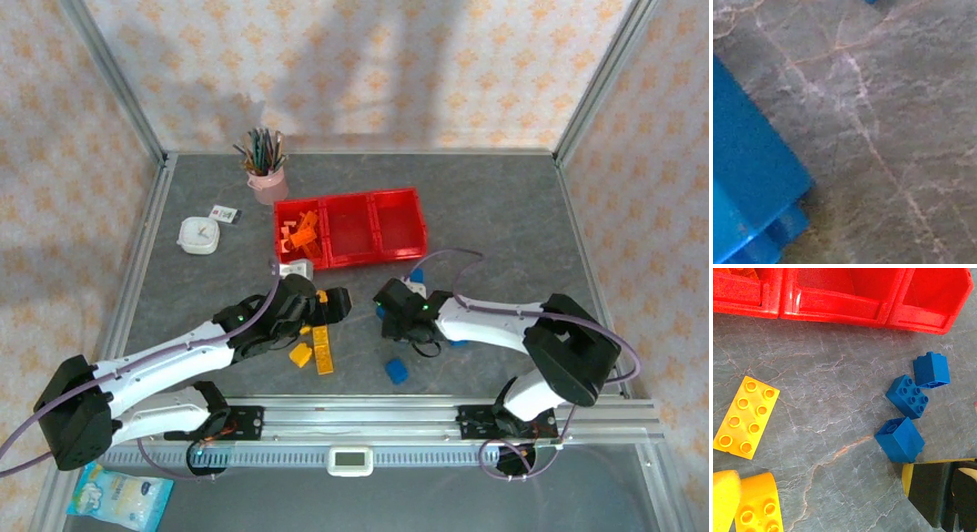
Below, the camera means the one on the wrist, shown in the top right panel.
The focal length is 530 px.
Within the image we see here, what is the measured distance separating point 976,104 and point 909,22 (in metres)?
0.018

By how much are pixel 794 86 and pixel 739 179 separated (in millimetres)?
27

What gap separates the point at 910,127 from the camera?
0.293 ft

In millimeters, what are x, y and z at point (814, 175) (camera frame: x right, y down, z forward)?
(-5, 8, 93)

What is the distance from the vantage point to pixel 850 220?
3.66 inches

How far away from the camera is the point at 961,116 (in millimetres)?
88

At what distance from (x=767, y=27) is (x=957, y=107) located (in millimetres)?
35

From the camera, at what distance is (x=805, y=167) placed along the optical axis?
9.3cm

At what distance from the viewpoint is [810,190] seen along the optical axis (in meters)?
0.094

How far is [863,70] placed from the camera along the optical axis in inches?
3.53

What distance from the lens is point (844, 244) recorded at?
0.094 metres

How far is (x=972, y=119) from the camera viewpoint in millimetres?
87

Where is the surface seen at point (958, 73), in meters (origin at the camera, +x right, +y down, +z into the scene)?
(0.019, -0.010, 0.087)

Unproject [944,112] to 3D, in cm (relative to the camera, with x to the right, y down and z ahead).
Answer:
(1.7, -0.3, 8.8)

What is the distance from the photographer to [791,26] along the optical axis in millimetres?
91

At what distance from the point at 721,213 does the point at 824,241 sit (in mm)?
35
